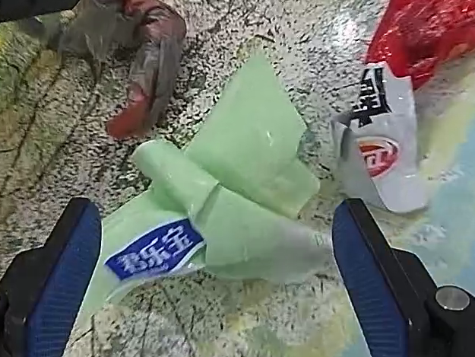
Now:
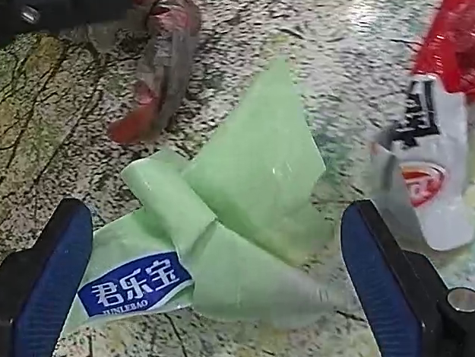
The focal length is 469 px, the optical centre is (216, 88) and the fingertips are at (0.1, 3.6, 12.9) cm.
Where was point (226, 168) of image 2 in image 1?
[222, 141]
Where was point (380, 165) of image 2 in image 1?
[339, 139]
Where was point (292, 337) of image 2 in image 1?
[273, 297]
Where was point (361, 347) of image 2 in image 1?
[334, 303]
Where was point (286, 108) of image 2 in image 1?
[269, 89]
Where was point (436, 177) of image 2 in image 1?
[390, 150]
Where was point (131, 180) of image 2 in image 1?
[142, 159]
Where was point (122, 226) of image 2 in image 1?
[132, 205]
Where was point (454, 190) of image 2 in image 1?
[408, 162]
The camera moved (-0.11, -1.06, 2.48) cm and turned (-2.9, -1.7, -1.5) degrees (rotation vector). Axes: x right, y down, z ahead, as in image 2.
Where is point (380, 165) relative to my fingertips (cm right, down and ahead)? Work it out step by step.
In image 1: (339, 139)
Lens distortion: large, but it mostly cancels out here
Corrected for the turn = (339, 139) rotated by (2.9, 1.7, 1.5) degrees = (352, 119)
Shift in y = 119 − 165 = -46 px
Pixels from centre = 119 − 88 = 31 px
Depth = (focal length × move down − pixels from centre × move ahead) / shift = (469 × (-1.06) − 31 × 2.48) / (-46) = (-497.14 − 76.88) / (-46) = -574.02 / (-46) = 12.5 cm
Right of the camera ≈ 4.6 cm
Down from the camera ≈ 2.2 cm
From the fingertips = (right, down, depth) − fingertips = (4.6, 2.2, 12.5) − (0.1, 3.6, 12.9) = (4.5, -1.4, -0.4) cm
Is that point where the fingertips would close? maybe
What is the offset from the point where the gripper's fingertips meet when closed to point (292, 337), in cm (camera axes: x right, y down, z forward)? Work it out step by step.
In image 1: (273, 297)
Lens distortion: too large to triangulate
Depth by eye ≈ 12.5 cm
Right of the camera ≈ 2.3 cm
Down from the camera ≈ 7.4 cm
From the fingertips = (right, down, depth) − fingertips = (2.3, 7.4, 12.5) − (0.1, 3.6, 12.9) = (2.2, 3.8, -0.4) cm
Is that point where the fingertips would close? no
